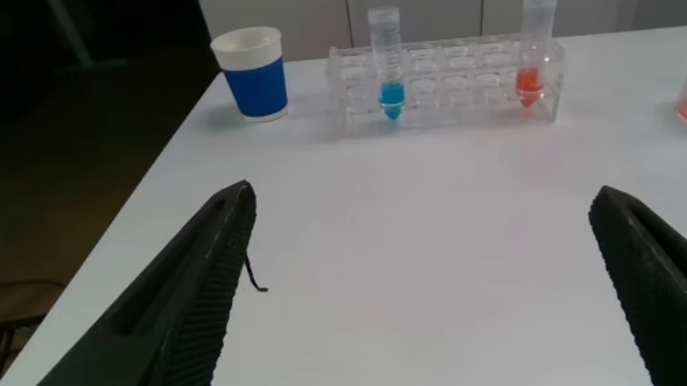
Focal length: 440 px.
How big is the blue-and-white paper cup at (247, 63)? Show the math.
Real size ≈ 10.8 cm
Edges: (244, 29), (254, 120)
Apparent size = sqrt((254 - 244)^2 + (120 - 29)^2) = 92 px
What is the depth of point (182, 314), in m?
0.077
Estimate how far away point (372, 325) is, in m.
0.295
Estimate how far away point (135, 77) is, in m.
2.700
